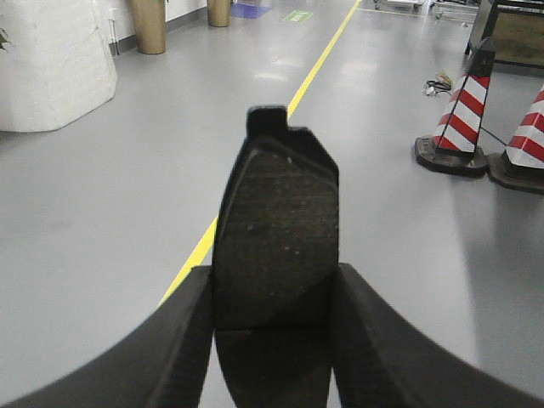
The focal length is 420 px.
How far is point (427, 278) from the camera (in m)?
1.582
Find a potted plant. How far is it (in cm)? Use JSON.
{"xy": [155, 33], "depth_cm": 371.3}
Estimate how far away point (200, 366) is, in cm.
10.6
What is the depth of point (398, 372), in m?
0.076
